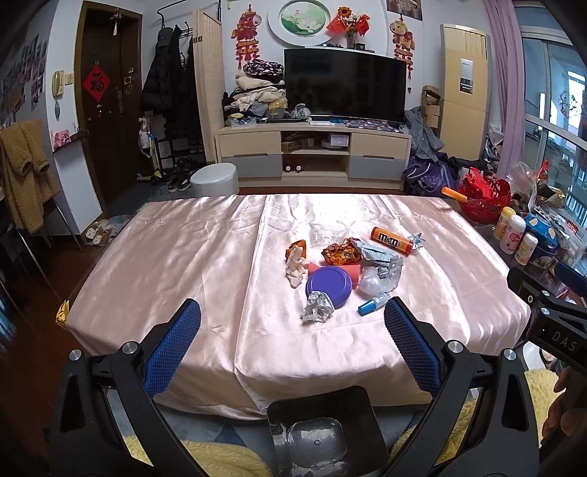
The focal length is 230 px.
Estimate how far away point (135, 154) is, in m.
1.872
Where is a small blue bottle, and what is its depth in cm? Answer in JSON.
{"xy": [374, 303], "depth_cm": 33.2}
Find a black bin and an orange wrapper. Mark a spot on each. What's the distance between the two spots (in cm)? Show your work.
Black bin: at (326, 429), depth ≈ 43.3 cm
Orange wrapper: at (341, 253), depth ≈ 39.8 cm
Gap in the image plane ≈ 48.4 cm
Depth gap = 43.3 - 39.8 = 3.5 cm
Straight-line distance = sqrt(gap in the image plane^2 + depth gap^2) = sqrt(48.4^2 + 3.5^2) = 48.5 cm
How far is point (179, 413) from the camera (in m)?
0.444
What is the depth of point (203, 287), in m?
0.381
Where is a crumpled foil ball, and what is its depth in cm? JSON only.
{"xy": [317, 312], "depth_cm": 31.5}
